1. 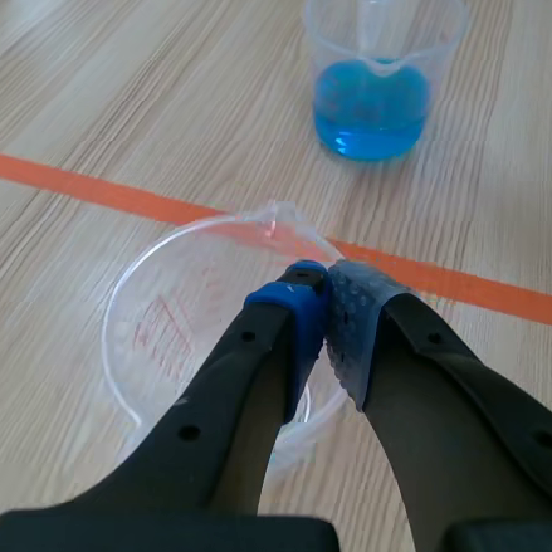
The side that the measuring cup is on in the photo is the right.
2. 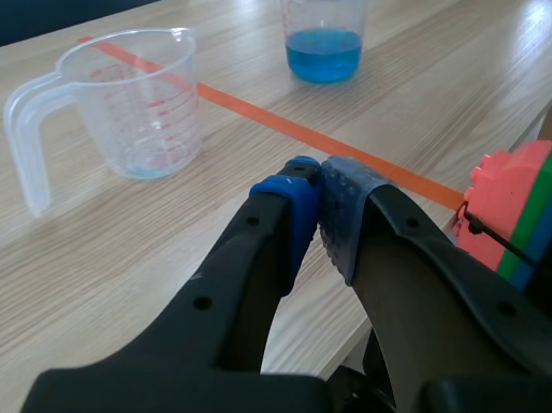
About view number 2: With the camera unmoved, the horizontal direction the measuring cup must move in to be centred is right.
